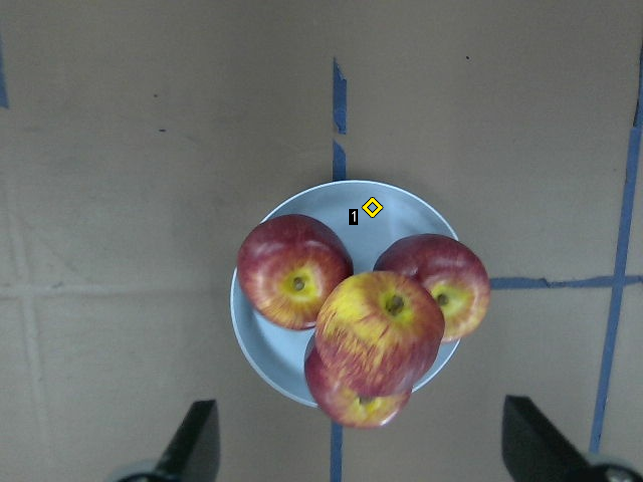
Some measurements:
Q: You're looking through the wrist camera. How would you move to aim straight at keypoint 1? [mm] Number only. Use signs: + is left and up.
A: -22, 64
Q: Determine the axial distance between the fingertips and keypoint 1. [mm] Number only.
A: 194
